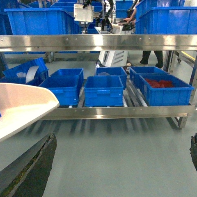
the tray @ 18,106 lateral offset from jaws - left 171 mm
jaw tips to the tray @ 18,106 forward along the tool axis - 172 mm
